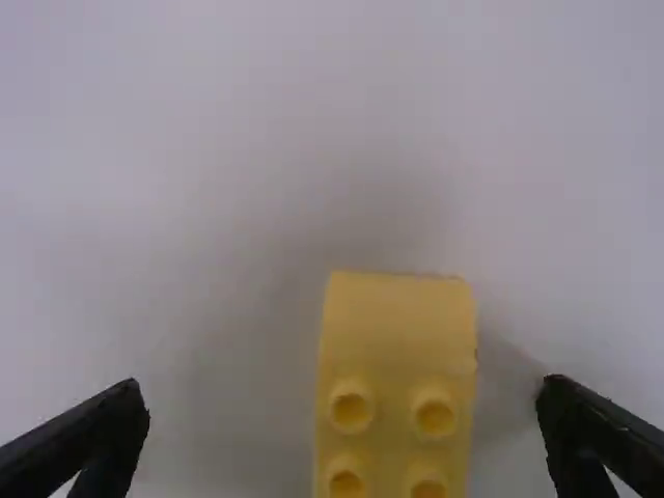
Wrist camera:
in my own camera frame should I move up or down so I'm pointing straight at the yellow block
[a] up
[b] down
[a]
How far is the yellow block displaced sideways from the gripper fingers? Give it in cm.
1.0 centimeters right
